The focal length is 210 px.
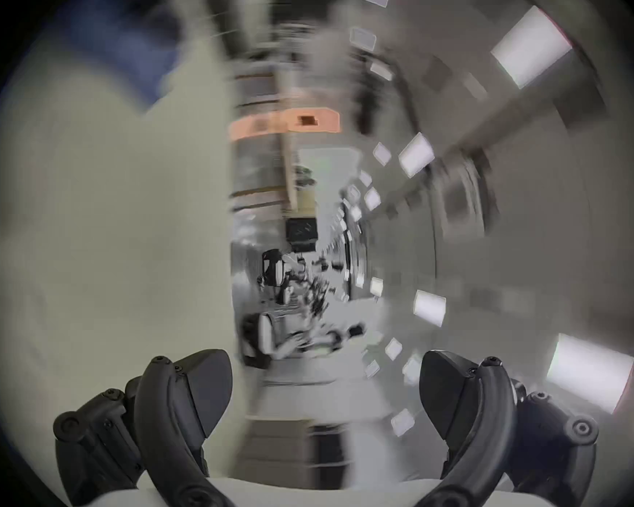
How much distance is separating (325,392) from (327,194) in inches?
288.36

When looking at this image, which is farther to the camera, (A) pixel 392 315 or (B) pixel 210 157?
(A) pixel 392 315

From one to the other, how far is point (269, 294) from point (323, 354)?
1.753 m

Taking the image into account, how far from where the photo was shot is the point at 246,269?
2852 mm

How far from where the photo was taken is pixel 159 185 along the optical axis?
0.413 meters

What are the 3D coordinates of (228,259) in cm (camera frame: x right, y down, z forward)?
(-43.9, 2.7, 96.7)

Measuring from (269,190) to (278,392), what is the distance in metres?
2.818

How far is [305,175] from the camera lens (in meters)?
6.572

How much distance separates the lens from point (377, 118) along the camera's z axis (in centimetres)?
589.0

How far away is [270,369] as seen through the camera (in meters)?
3.364

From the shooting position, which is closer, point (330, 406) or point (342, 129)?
point (330, 406)

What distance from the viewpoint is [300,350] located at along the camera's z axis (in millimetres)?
2445

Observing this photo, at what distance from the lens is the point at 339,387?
281.3cm

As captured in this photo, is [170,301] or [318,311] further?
[318,311]

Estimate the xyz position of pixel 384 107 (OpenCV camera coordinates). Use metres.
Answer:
(2.163, -4.837, 5.448)

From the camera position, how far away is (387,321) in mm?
6007

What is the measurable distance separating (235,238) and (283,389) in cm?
238.0

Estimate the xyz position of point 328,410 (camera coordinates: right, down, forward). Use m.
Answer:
(0.127, 2.093, 2.219)

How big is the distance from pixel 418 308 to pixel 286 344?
342.1cm

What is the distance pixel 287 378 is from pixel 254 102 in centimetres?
440.3

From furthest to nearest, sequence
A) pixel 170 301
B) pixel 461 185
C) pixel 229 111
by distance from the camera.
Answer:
pixel 461 185
pixel 229 111
pixel 170 301

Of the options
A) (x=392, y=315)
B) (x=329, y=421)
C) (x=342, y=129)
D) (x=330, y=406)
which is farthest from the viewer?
(x=342, y=129)

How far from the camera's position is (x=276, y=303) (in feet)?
16.000
